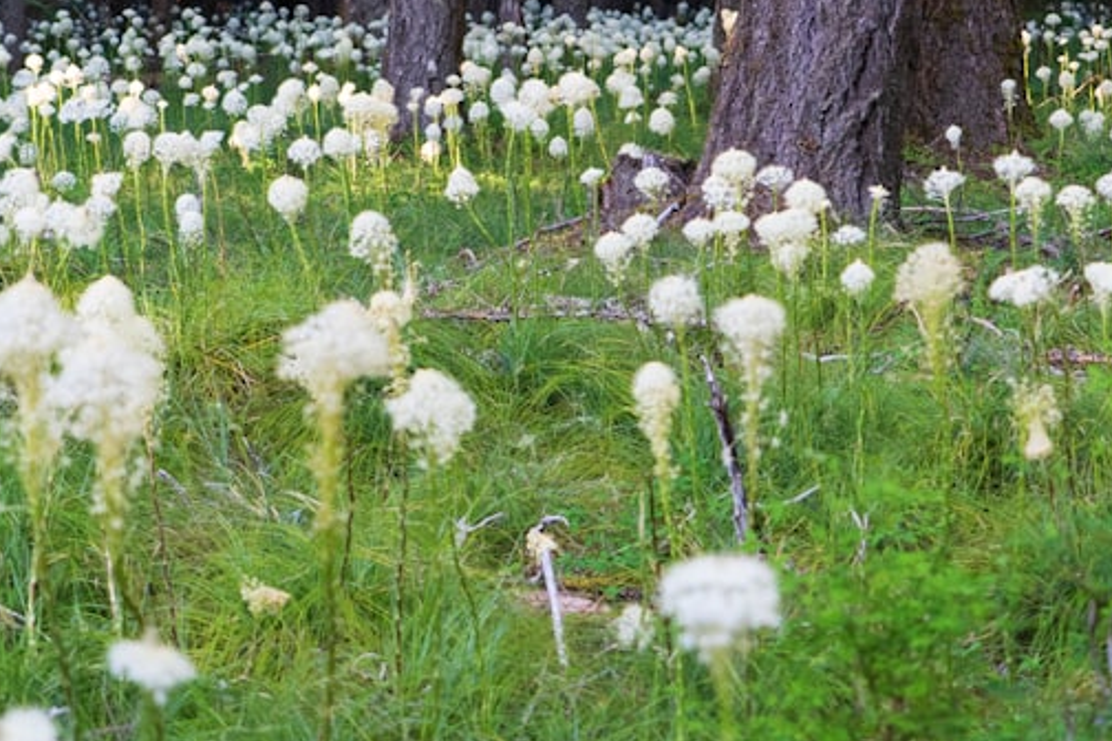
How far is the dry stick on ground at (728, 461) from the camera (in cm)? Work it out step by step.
Opposite edges: (709, 356), (745, 544)
Real span ~ 37.5 cm
Span in the image = sqrt((745 - 709)**2 + (544 - 356)**2) = 191 px
Focal length ~ 1700 px
Distance from the camera = focal length * real span / span in the image = 1700 * 37.5 / 191 = 333.8 cm
